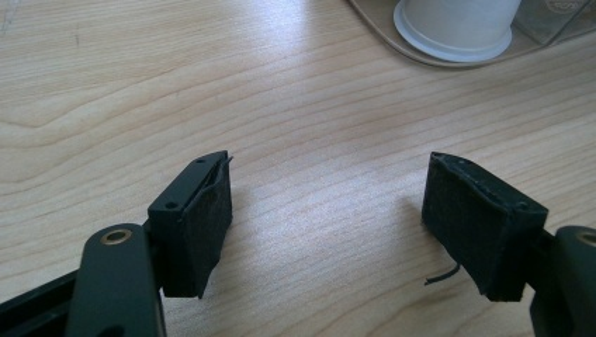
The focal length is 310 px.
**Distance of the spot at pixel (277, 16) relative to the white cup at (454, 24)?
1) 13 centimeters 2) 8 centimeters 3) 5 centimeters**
2

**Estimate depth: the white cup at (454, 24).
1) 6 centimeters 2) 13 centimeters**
2

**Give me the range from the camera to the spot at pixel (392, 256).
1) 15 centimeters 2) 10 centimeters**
2

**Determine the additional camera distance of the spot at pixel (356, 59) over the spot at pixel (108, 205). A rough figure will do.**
3 centimeters

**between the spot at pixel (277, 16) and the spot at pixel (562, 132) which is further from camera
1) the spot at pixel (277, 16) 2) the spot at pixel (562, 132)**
1

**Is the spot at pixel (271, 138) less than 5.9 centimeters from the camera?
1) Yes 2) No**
2

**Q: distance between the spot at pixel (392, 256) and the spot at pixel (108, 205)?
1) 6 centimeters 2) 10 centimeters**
2

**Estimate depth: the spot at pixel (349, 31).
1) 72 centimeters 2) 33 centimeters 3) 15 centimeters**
3

